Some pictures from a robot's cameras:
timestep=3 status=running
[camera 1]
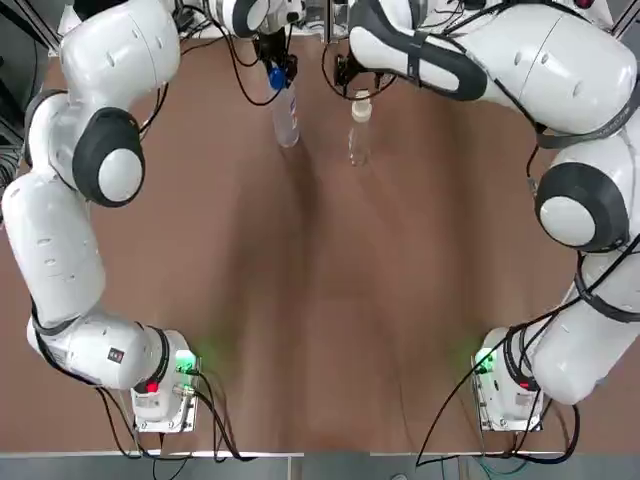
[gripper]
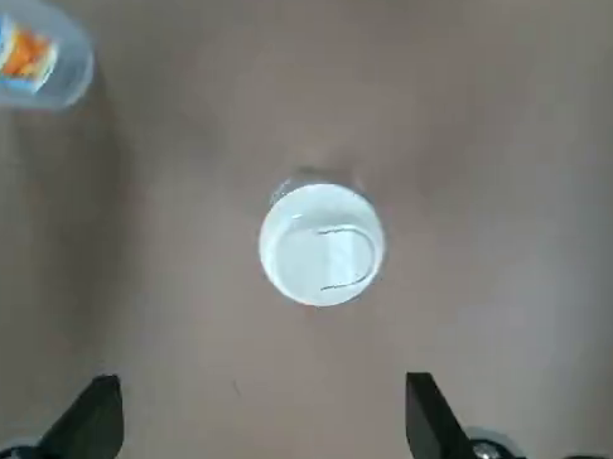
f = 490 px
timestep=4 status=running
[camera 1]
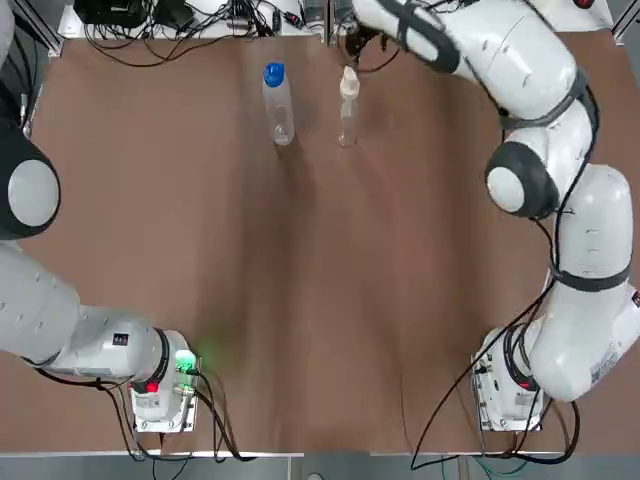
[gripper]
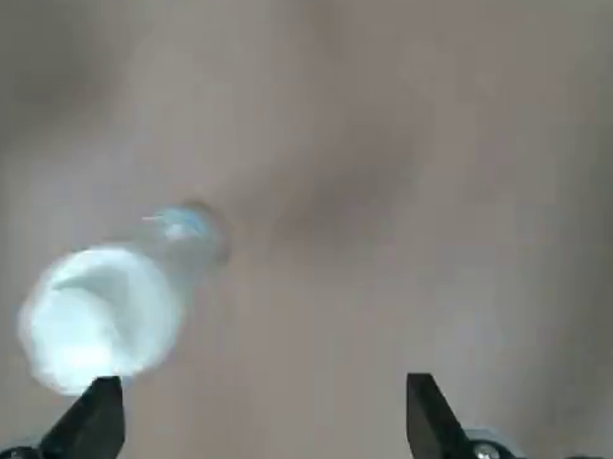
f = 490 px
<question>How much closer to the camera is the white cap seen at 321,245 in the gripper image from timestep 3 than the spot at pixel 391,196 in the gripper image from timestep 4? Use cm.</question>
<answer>24.4 cm</answer>
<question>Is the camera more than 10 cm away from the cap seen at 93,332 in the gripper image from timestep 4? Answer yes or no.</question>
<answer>yes</answer>
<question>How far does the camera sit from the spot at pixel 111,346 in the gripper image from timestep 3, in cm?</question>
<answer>about 46.6 cm</answer>
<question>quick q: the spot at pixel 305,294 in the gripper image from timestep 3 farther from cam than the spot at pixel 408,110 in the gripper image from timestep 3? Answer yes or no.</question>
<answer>no</answer>
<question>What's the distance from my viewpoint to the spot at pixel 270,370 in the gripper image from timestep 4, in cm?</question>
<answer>about 46.3 cm</answer>
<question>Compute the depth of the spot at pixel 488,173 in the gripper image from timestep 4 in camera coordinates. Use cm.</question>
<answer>about 45.0 cm</answer>
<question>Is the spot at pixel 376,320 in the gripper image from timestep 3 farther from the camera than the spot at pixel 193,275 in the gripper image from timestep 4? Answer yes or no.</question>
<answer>yes</answer>
